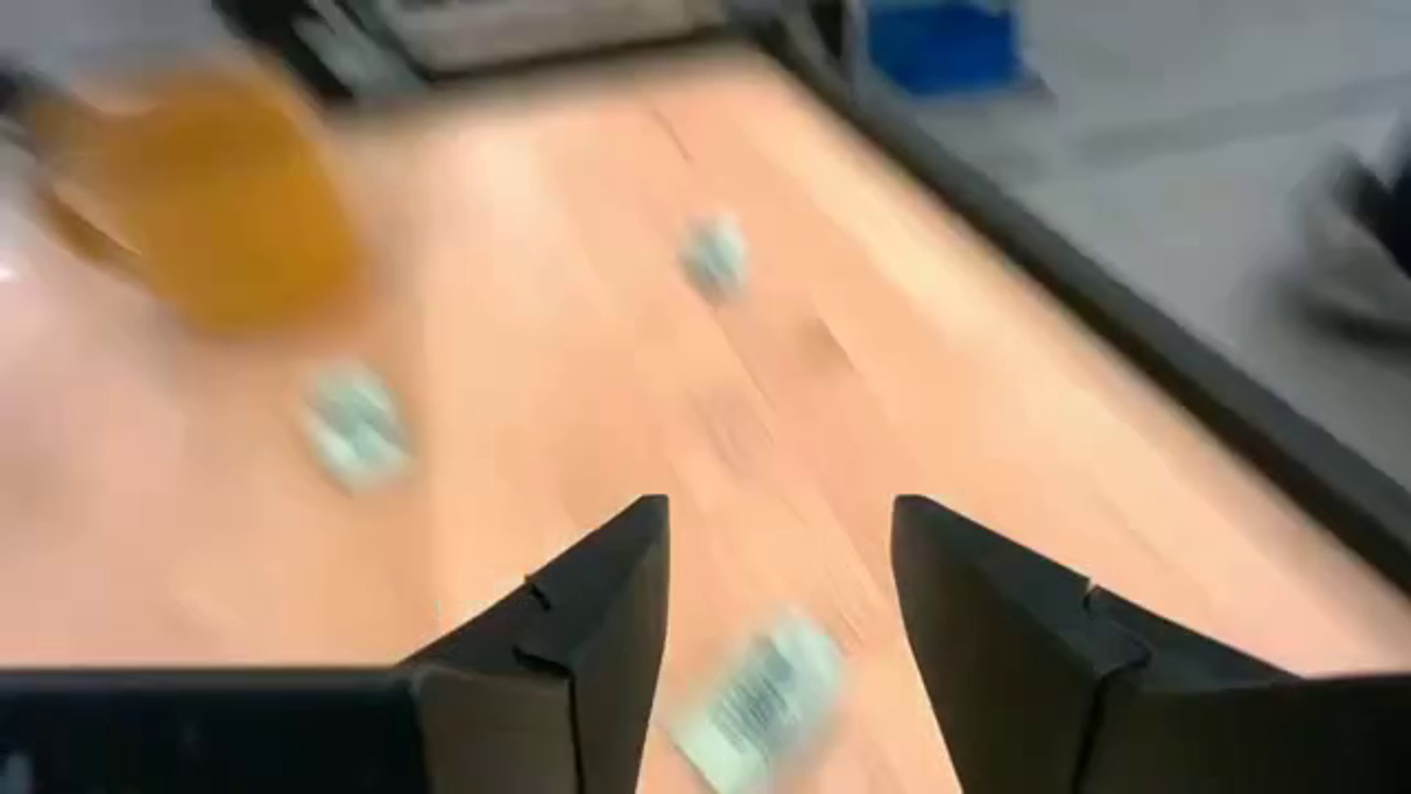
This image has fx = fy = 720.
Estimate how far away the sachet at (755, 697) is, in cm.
20.6
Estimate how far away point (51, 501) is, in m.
0.277
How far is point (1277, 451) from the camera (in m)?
0.264
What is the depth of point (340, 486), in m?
0.279
